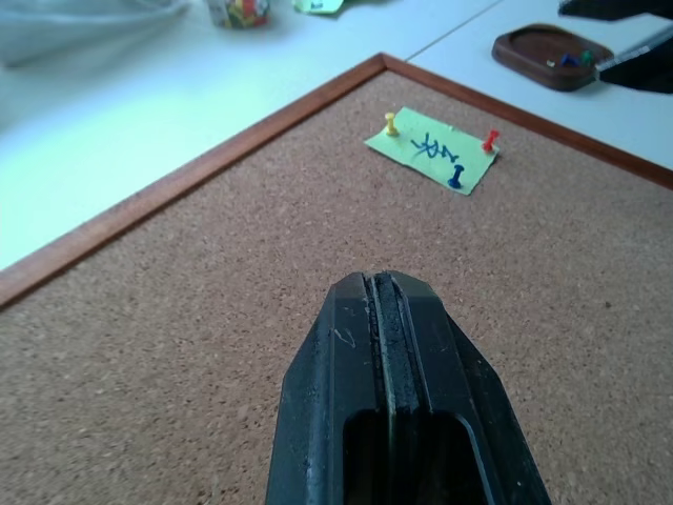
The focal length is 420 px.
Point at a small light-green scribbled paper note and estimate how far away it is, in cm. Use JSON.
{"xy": [414, 149], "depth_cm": 25.8}
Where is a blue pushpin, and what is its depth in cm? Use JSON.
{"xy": [454, 183], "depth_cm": 23.8}
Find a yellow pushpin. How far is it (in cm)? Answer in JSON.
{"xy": [391, 130], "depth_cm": 26.5}
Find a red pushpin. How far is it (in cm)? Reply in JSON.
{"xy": [494, 134], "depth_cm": 25.9}
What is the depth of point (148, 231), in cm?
20.3
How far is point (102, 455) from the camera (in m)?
0.139
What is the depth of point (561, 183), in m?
0.246
